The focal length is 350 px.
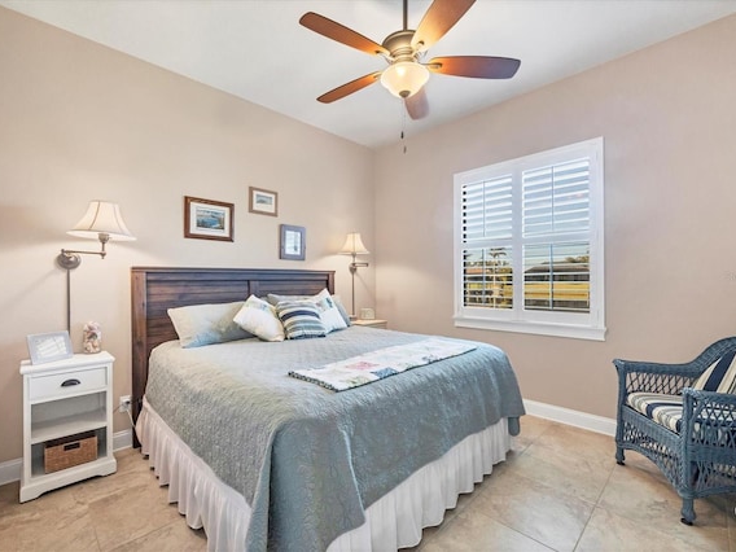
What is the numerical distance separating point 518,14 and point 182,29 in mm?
2182

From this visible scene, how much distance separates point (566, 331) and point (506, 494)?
152 centimetres

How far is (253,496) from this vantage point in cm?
123

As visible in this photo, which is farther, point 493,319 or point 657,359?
point 493,319

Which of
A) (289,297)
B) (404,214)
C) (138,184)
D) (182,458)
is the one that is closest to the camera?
(182,458)

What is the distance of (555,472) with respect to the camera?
2.25 metres

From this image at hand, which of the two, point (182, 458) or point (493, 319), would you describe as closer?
point (182, 458)

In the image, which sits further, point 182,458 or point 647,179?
point 647,179

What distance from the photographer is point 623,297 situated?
107 inches

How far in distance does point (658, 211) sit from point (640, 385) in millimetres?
1227

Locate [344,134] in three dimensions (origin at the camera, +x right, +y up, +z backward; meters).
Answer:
(-0.28, 1.64, -4.03)

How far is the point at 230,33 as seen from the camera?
234cm

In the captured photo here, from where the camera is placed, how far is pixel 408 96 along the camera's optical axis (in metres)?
2.00

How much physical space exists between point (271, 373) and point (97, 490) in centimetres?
135

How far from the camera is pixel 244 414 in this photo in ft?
4.48

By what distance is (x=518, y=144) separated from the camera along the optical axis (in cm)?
324

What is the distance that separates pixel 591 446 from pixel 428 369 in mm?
1645

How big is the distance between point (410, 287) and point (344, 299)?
80cm

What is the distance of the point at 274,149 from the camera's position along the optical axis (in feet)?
11.3

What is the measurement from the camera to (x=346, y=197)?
418 cm

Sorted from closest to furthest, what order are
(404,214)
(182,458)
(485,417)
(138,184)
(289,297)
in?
(182,458)
(485,417)
(138,184)
(289,297)
(404,214)

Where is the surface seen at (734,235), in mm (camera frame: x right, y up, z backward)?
(2325, 260, -2316)

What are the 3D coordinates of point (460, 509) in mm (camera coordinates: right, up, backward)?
(488, -1243, -1882)
